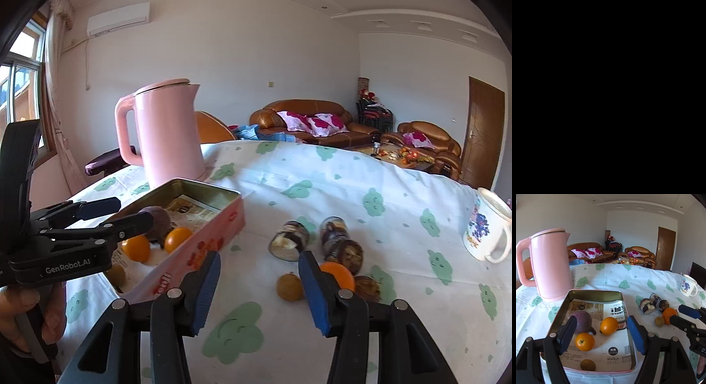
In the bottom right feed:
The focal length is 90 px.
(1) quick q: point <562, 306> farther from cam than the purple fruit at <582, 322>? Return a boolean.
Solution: True
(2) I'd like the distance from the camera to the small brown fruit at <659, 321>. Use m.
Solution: 0.198
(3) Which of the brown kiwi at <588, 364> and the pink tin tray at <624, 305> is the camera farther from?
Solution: pink tin tray
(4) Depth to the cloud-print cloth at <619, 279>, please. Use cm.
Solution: 39.7
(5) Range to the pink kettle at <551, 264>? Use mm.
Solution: 209
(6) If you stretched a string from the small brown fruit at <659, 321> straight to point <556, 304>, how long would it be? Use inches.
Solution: 12.0
